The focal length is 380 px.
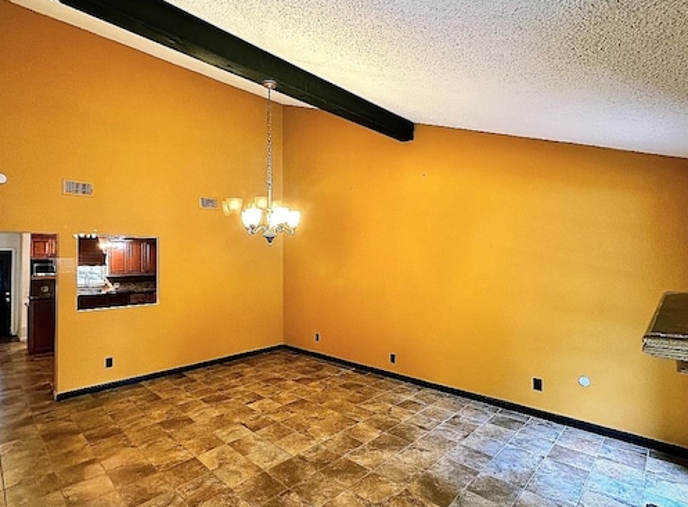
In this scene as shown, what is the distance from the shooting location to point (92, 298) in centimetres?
468

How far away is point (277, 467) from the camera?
10.4 feet

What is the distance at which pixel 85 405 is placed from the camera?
4.25m

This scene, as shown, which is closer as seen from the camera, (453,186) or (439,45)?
(439,45)

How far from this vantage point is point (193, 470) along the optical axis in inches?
122

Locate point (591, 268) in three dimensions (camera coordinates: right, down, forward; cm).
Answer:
(245, 15, 402)

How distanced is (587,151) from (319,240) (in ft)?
12.4

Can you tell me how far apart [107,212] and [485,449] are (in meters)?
5.06

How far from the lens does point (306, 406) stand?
447 cm

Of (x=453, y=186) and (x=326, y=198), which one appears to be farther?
(x=326, y=198)

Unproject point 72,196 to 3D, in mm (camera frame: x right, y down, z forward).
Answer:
(-3335, -704, 4435)

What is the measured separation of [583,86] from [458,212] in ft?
9.52

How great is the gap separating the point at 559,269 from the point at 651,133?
5.94 feet

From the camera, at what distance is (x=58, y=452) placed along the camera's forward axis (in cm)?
326

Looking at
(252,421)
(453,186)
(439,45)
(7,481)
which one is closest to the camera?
(439,45)

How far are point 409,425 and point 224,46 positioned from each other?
390cm

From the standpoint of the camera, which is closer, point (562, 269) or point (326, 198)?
point (562, 269)

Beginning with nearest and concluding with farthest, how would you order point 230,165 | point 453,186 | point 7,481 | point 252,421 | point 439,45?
point 439,45
point 7,481
point 252,421
point 453,186
point 230,165

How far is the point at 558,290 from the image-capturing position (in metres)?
4.20

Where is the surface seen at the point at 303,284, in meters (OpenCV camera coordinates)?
(-0.73, 0.55, 6.65)

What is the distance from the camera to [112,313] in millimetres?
4786

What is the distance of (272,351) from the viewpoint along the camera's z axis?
6.77m

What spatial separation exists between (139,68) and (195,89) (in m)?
0.82
